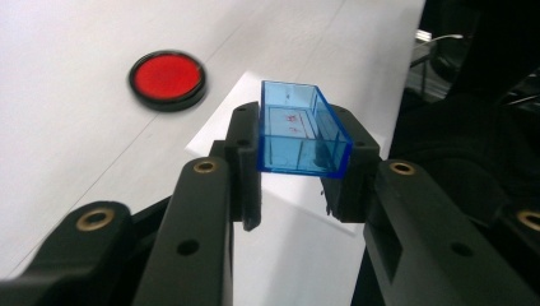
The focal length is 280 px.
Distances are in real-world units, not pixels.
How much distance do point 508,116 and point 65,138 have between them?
44.6cm

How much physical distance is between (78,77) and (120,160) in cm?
10.4

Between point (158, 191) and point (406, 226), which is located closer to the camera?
point (406, 226)

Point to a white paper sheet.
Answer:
[219,137]

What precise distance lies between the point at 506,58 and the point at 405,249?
0.444 meters

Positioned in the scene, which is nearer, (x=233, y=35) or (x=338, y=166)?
(x=338, y=166)

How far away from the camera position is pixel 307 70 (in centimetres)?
29.6

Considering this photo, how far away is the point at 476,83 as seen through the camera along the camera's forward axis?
1.331 ft

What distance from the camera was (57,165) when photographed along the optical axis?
0.677 feet

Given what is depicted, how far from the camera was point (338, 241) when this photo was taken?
20.3cm

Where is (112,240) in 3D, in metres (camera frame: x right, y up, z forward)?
(-0.031, -0.017, 0.054)

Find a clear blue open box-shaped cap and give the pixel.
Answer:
(305, 120)

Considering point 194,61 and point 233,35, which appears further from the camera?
point 233,35

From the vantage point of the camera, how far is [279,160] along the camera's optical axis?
86 millimetres

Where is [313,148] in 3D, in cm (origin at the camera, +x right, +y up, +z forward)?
(1.3, 0.1, 8.4)

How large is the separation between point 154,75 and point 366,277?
243mm

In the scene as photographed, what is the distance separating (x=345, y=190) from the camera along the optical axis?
0.294 feet

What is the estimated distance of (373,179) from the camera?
0.281 ft

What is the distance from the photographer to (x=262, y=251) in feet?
0.633
